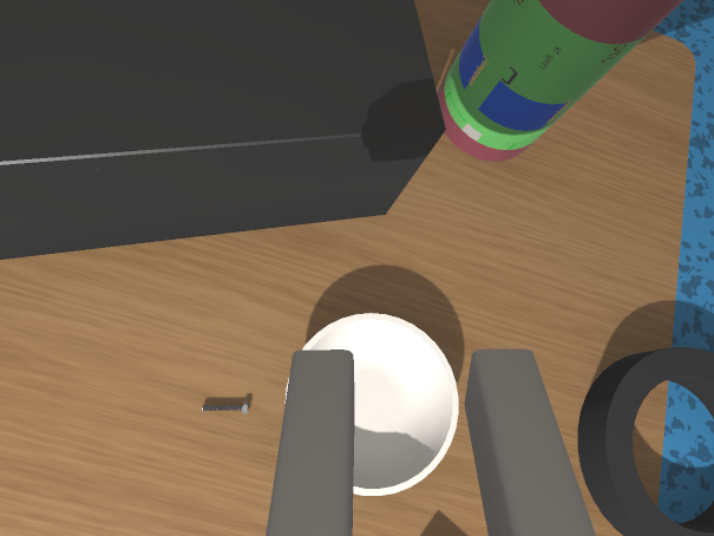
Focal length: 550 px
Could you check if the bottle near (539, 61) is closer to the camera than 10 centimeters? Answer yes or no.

No

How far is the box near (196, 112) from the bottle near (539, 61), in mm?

Roughly 148 millimeters in a straight line.

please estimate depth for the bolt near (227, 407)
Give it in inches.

Its depth is about 10.1 inches.

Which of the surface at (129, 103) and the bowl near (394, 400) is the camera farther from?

The bowl near (394, 400) lies farther out.

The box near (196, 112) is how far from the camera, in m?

It's about 0.193 meters away.

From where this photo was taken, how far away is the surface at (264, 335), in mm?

Somewhere near 272 millimeters.

